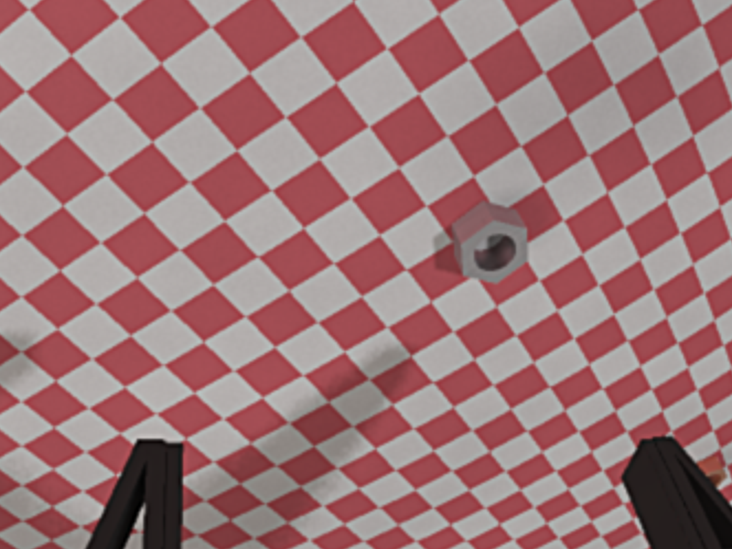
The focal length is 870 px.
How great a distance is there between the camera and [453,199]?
160mm

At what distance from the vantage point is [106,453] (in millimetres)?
186

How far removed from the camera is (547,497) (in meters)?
0.22

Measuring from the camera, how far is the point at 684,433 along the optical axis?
220mm

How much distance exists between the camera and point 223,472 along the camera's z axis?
0.642 feet

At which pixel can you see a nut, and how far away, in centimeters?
(497, 254), 16.7 centimeters

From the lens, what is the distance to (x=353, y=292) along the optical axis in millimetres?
169
